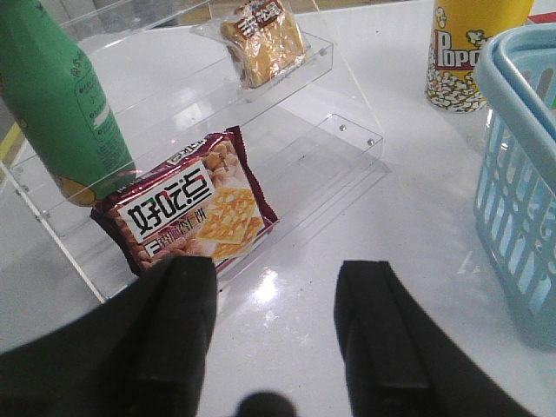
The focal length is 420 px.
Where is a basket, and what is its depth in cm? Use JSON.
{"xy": [524, 177], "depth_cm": 31.7}
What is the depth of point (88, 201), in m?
0.36
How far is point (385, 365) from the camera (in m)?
0.07
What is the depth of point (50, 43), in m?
0.29
